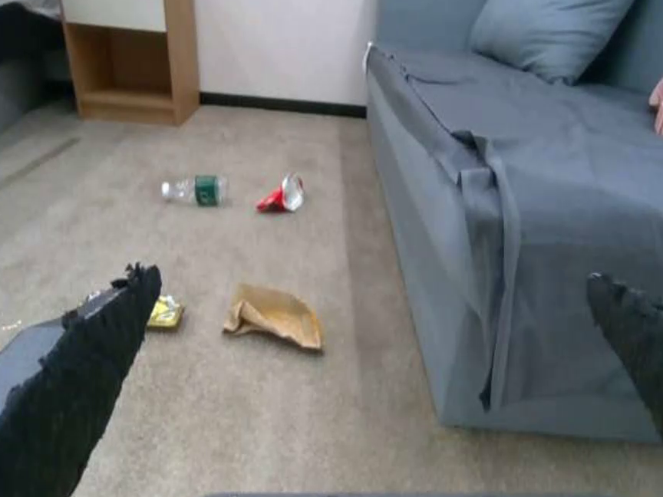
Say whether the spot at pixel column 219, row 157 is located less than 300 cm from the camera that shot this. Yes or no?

Yes.

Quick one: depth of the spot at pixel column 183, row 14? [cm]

Approx. 156.5 cm.

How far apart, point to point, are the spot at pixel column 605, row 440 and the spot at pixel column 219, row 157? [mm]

Approx. 1215 mm.

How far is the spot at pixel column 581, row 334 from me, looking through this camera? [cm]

Approx. 41.8 cm.

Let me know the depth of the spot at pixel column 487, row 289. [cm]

Approx. 41.1 cm.

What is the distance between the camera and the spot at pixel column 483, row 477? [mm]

Approx. 513 mm.

